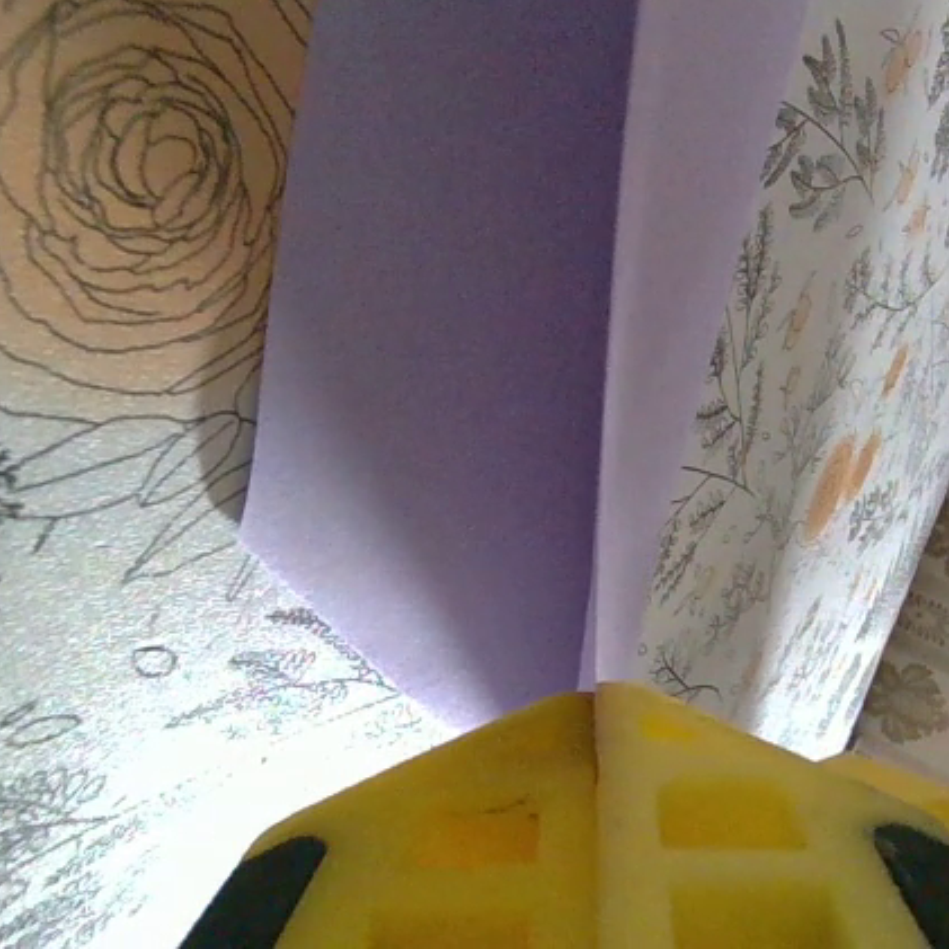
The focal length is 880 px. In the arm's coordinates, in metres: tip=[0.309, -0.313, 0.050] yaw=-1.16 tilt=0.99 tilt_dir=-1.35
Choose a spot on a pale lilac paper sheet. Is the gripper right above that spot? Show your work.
Pale lilac paper sheet: pixel (476, 23)
Going straight down, the gripper lands at: (412, 626)
Gap right in the image: about 0.019 m
Gap up in the image: about 0.065 m
Image right, in the arm's axes = (cos(yaw), sin(yaw)) = (cos(-1.16), sin(-1.16)) = (0.399, -0.917)
Image up, in the arm's axes = (-sin(yaw), cos(yaw)) = (0.917, 0.399)
Move = gap right * image right + gap up * image up = 0.019 * (0.399, -0.917) + 0.065 * (0.917, 0.399) = (0.067, 0.009) m
New position = tip + move = (0.309, -0.313) + (0.067, 0.009) = (0.376, -0.304) m
Length of the move = sqrt(0.067^2 + 0.009^2) = 0.068 m
Lined up (within 0.02 m)? 0.068 >= 0.02, so no
